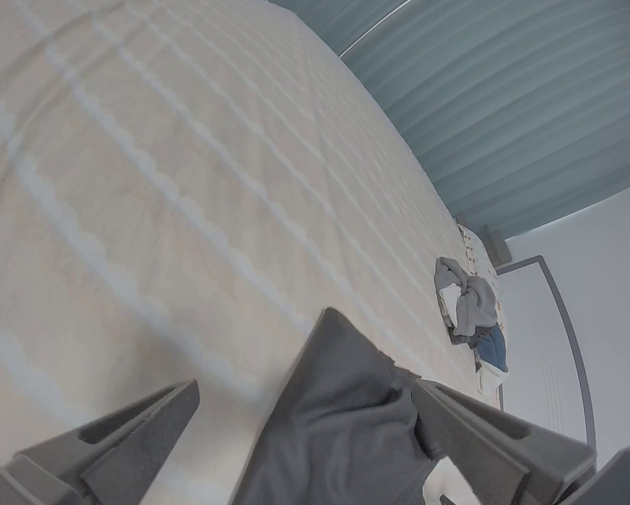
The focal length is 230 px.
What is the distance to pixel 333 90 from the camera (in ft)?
1.924

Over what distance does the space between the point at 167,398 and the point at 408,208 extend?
646 mm

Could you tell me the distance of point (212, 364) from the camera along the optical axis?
0.455ft

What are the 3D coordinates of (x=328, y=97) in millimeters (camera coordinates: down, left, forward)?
(-386, -38, 524)

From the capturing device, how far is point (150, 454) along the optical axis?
0.047m

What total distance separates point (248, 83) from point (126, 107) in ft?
0.659

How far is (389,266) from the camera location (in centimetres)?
38.6

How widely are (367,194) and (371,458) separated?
40.1 centimetres

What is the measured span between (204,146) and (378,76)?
1437mm

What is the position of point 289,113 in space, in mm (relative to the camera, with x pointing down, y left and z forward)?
(-222, 39, 343)

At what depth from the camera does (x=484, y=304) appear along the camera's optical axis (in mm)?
503

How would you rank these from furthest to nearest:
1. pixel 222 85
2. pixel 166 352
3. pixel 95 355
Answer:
pixel 222 85, pixel 166 352, pixel 95 355

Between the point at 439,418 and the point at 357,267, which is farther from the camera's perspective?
the point at 357,267

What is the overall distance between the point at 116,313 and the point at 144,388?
48mm

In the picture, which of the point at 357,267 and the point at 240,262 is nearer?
the point at 240,262

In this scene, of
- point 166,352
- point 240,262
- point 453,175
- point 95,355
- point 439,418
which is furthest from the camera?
point 453,175

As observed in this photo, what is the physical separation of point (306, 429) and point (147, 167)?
0.777ft

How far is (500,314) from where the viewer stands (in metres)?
0.893

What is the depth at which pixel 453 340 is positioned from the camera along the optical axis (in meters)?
0.510

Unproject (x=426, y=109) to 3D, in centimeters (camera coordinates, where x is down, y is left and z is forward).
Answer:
(-86.4, -67.1, 121.7)

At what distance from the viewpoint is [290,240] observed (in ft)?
0.788

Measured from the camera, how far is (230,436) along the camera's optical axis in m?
0.123

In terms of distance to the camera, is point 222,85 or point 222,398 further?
point 222,85
